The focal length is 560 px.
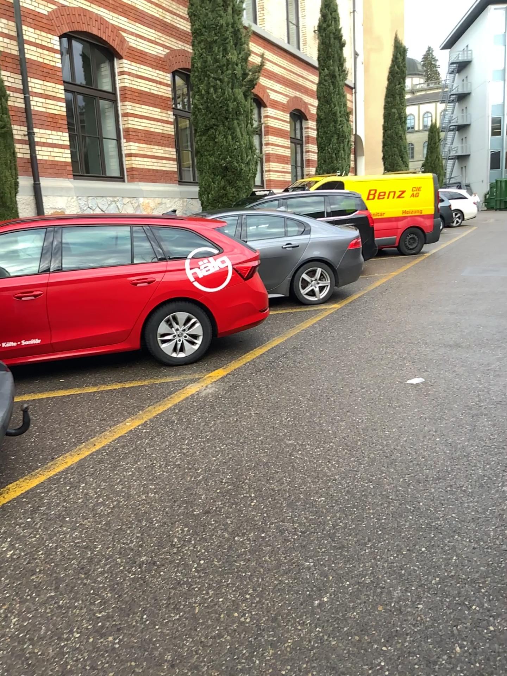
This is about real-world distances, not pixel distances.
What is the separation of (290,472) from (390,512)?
2.12 feet

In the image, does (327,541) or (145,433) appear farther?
(145,433)

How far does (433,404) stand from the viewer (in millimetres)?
4098

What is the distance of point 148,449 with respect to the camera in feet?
11.8

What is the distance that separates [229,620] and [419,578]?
0.79 meters

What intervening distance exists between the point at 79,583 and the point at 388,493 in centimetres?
156

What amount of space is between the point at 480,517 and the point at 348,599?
2.93 ft

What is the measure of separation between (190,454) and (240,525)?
2.88 feet

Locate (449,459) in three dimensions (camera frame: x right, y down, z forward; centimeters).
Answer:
(115, 75, 327)

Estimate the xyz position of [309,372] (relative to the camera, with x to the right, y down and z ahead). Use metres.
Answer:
(0.50, 0.37, 4.97)

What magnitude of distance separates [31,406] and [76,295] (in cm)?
112

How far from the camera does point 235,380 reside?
4848 millimetres

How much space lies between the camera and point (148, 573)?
2385 millimetres

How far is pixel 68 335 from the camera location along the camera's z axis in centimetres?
498

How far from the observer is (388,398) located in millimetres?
4262

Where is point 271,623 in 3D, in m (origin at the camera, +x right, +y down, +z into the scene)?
(0.07, 1.09, 2.09)

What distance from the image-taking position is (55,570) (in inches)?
95.6

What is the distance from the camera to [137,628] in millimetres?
2090

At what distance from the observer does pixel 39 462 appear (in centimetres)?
343
